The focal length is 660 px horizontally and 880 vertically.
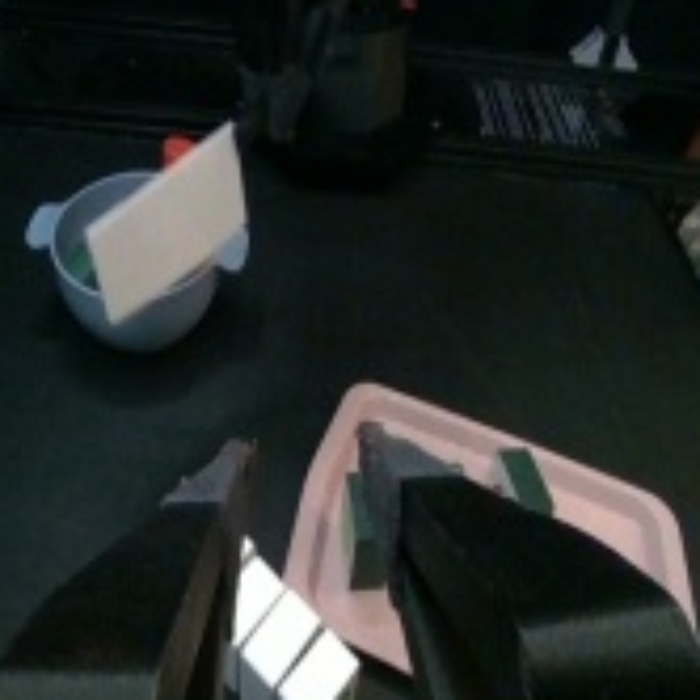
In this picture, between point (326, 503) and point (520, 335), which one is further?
point (520, 335)

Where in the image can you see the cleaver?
(166, 229)

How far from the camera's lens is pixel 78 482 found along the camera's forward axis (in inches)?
15.36

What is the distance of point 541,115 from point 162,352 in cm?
50.7

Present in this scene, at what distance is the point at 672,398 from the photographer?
0.50 metres

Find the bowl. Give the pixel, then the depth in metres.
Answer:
[153, 326], 0.436 metres

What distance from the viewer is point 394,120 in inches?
26.32

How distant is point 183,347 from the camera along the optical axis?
1.539 ft

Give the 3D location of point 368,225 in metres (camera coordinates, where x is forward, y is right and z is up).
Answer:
(0.585, 0.016, 0.082)

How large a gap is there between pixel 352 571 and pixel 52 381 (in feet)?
0.75

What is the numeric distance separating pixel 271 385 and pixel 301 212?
16.7cm

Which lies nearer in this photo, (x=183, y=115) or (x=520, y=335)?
(x=520, y=335)

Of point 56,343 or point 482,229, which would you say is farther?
point 482,229

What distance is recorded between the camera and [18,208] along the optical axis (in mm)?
545

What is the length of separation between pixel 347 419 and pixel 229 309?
128 millimetres

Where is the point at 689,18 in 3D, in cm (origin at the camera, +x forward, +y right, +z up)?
(82.6, 40.4, 29.7)

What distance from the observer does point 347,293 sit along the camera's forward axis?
1.730ft

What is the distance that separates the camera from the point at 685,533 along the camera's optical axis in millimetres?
429

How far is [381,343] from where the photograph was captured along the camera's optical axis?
0.50 m
